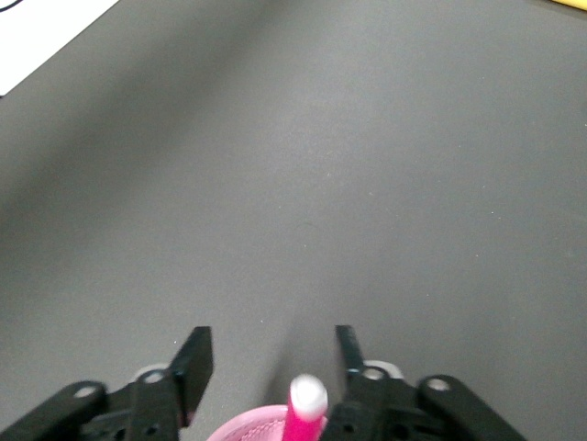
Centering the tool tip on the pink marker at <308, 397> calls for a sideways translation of 16 mm to the right.
